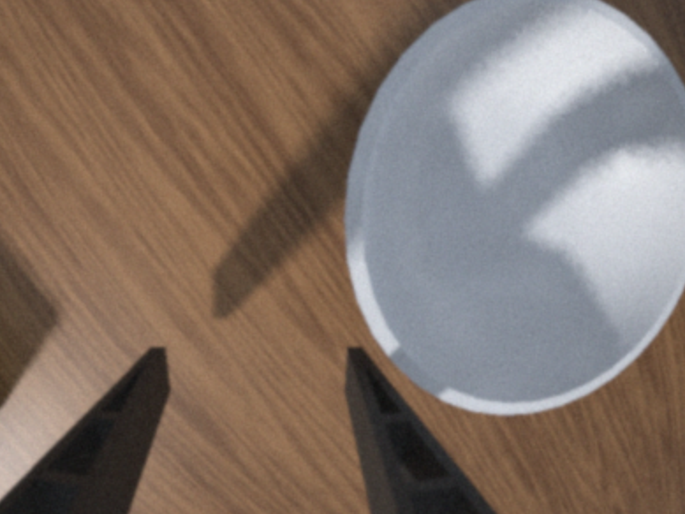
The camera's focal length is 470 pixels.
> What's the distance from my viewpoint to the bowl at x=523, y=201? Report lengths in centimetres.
About 11.1 cm.
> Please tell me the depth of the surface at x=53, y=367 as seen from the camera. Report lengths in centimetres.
I'd estimate 11.3 cm.
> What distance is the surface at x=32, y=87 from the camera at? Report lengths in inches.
3.6 in, roughly.
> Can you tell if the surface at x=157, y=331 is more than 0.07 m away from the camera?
yes
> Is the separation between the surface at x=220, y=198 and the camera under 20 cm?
yes
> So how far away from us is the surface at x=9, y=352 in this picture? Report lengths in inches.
About 4.3 in.
